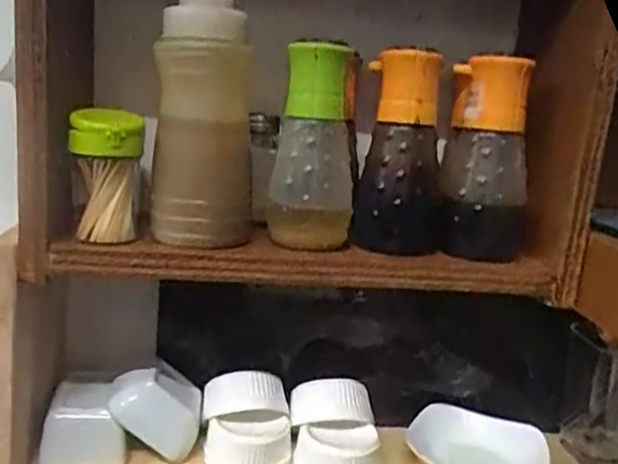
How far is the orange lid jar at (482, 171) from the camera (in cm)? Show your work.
Opposite edges: (492, 55), (478, 260)
Real size: about 14.4 cm
Size in pixels = sqrt((492 - 478)^2 + (260 - 55)^2) = 205 px
Focal length: about 650 px
Depth = focal length * real size / size in pixels = 650 * 14.4 / 205 = 45.7 cm
